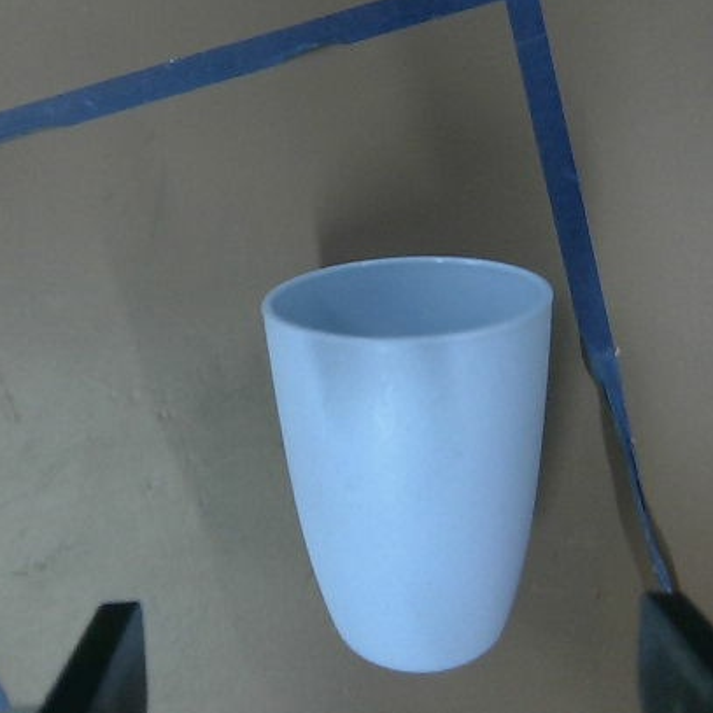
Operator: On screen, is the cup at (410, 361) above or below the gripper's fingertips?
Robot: Above.
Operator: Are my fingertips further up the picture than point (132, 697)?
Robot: Yes.
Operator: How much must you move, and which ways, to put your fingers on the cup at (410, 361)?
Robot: 0.9 centimeters to the right, then 4.3 centimeters up, then 4.2 centimeters forward.
